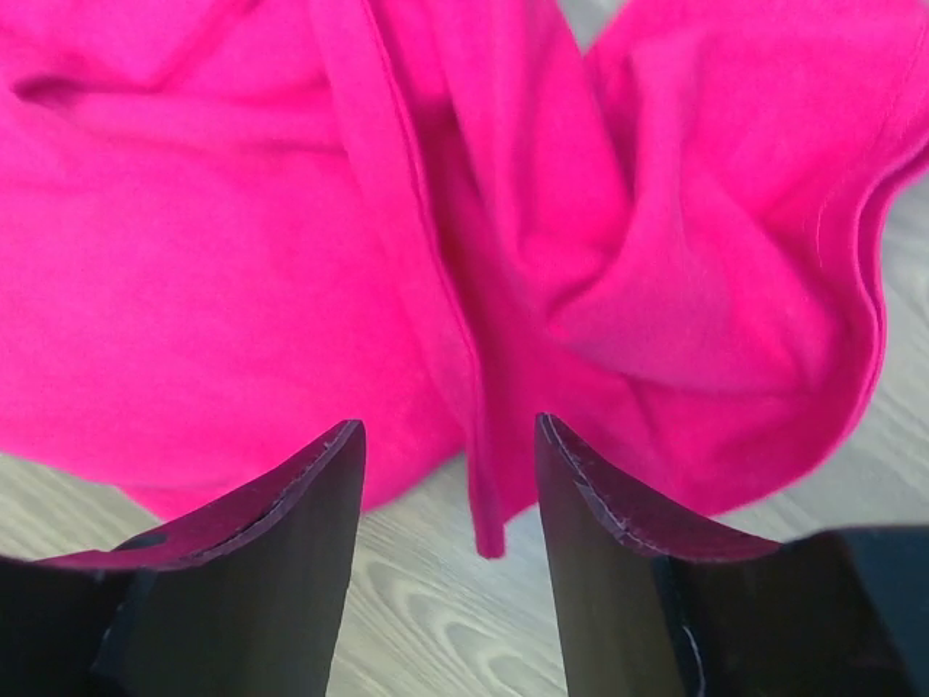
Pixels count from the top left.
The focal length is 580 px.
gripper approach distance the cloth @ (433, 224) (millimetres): 67
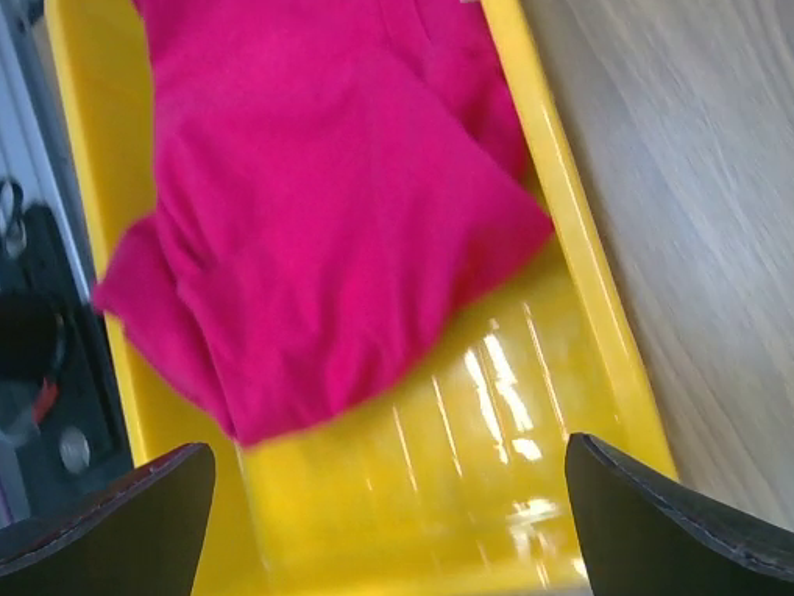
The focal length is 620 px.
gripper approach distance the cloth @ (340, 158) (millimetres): 177
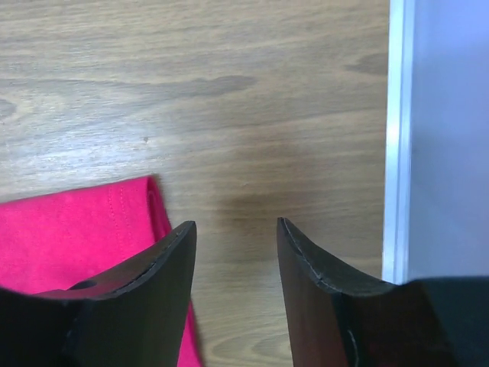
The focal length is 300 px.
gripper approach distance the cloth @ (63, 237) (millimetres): 9
